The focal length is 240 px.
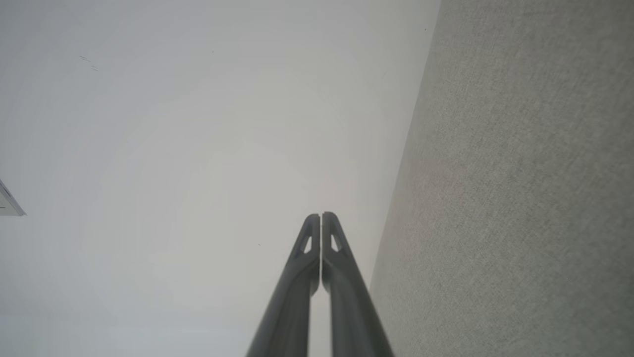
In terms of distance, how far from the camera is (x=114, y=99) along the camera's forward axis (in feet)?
1.439

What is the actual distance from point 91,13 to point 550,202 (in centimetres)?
63.7

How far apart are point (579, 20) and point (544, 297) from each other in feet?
0.509

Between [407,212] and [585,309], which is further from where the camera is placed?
[407,212]

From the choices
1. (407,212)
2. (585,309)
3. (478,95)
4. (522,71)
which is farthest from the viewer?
(407,212)

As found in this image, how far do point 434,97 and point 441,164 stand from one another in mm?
87

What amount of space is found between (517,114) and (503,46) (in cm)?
5.6

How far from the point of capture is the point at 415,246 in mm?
326

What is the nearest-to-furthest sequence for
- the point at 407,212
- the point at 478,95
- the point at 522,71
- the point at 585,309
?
the point at 585,309
the point at 522,71
the point at 478,95
the point at 407,212

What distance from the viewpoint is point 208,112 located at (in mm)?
457

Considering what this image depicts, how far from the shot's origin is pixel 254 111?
18.02 inches

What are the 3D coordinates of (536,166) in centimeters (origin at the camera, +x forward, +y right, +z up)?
(14.6, 13.5, 0.7)

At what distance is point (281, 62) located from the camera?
1.401ft

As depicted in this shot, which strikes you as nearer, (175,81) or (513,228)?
(513,228)

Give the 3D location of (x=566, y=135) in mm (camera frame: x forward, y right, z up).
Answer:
(127, 136, 23)

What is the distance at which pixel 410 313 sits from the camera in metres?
0.341

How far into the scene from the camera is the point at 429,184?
0.953ft

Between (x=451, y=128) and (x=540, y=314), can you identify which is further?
(x=451, y=128)

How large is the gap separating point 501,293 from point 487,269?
0.061ft

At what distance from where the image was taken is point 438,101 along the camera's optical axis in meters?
0.277

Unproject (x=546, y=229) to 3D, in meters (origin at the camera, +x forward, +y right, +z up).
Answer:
(0.139, 0.135, -0.031)

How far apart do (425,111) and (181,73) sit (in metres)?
0.412

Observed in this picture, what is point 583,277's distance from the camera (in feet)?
0.389
